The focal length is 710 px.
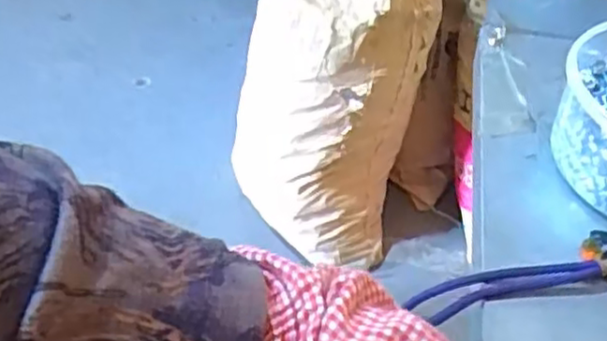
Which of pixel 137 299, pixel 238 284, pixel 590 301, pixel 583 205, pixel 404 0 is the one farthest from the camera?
pixel 404 0

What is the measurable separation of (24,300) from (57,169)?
0.163 feet

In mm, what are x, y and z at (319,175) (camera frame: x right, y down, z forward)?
(31, 8, 1327)

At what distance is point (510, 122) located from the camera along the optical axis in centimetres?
49.5

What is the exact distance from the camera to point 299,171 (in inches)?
52.78

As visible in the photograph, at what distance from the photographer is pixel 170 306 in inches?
9.72

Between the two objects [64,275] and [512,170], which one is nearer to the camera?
[64,275]

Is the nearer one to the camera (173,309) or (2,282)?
(2,282)

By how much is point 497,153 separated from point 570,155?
0.052 metres

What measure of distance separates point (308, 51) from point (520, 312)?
2.927ft

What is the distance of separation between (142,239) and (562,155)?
296 millimetres

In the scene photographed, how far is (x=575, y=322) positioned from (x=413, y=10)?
874 mm

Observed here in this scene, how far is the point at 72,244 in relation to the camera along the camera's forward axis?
0.228m

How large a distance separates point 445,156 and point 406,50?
1.523 ft

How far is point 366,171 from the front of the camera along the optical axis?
1.324 metres

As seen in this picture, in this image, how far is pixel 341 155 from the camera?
1.298m

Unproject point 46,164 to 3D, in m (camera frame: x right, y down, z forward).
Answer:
(-0.089, -0.002, 0.251)

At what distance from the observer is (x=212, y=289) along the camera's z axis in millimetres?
261

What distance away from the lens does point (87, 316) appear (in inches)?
8.95

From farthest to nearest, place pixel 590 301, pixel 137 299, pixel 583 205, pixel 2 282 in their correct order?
pixel 583 205 > pixel 590 301 > pixel 137 299 > pixel 2 282

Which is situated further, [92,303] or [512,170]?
[512,170]

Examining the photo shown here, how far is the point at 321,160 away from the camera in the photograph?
130.9cm

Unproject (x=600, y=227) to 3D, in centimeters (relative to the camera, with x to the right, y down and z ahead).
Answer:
(18.0, 3.4, 42.9)
